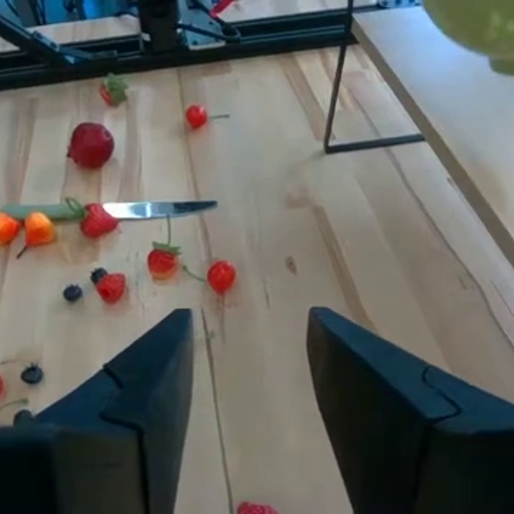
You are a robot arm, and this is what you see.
the knife forward offset from the gripper tips along the tool axis	35 cm
fingertip-to-small strawberry at (99, 223) distance	35 cm
the knife horizontal offset from tool tip	9 cm to the left
